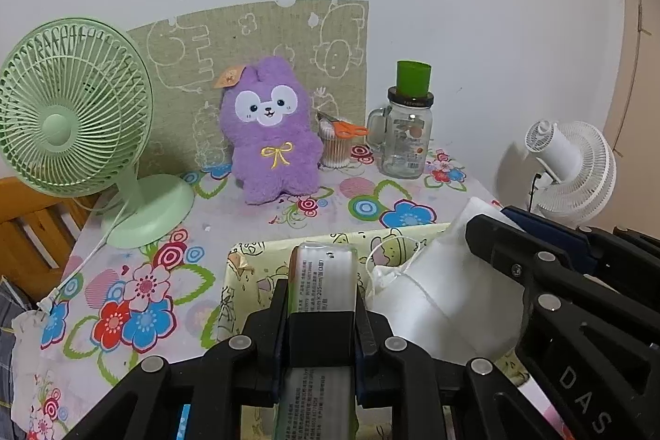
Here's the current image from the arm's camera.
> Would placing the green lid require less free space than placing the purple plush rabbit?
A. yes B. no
A. yes
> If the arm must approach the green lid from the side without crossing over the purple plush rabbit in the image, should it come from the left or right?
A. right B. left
A. right
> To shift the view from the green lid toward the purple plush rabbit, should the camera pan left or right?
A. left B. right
A. left
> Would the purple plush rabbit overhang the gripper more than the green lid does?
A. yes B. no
A. yes
